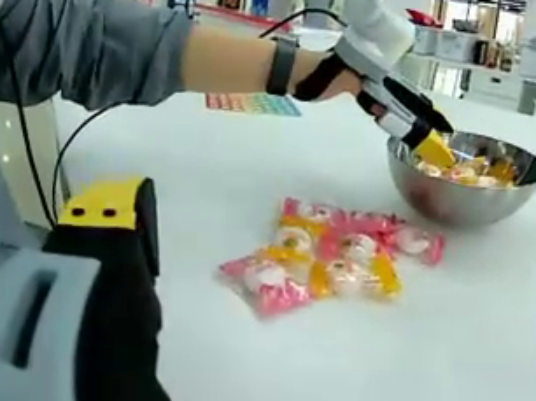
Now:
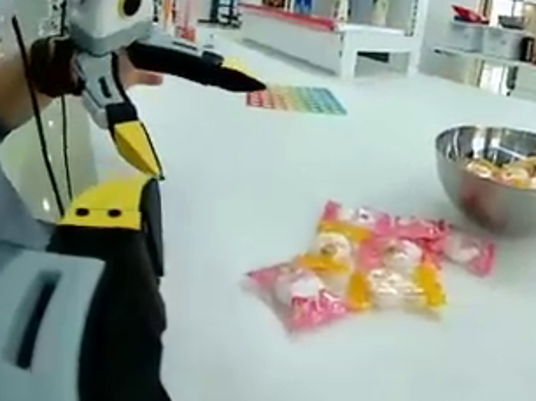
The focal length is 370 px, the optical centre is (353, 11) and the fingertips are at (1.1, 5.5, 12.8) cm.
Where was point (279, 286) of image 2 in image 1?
[247, 276]
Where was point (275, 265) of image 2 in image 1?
[243, 258]
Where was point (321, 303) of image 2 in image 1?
[287, 291]
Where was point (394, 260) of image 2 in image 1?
[352, 251]
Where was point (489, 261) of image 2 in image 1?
[439, 253]
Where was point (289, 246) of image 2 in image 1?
[253, 239]
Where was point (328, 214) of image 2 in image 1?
[288, 210]
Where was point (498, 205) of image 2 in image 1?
[447, 201]
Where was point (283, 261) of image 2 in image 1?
[249, 253]
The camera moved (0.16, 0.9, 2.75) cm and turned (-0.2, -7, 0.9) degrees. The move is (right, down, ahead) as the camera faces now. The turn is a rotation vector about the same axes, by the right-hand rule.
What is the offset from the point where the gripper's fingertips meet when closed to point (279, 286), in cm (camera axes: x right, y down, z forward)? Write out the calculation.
In image 1: (247, 276)
Lens distortion: too large to triangulate
Depth by eye ≈ 21.2 cm
Right of the camera ≈ -5.5 cm
Down from the camera ≈ 20.2 cm
Offset = (right, down, depth) - fingertips = (-5.5, 20.2, 21.2) - (1.1, 5.5, 12.8) = (-6.6, 14.7, 8.4) cm
Between the fingers? no
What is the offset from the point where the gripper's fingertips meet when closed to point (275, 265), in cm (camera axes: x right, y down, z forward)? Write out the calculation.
In image 1: (243, 258)
Lens distortion: too large to triangulate
Depth by eye ≈ 24.9 cm
Right of the camera ≈ -6.5 cm
Down from the camera ≈ 21.1 cm
Offset = (right, down, depth) - fingertips = (-6.5, 21.1, 24.9) - (1.1, 5.5, 12.8) = (-7.6, 15.6, 12.1) cm
Between the fingers? no
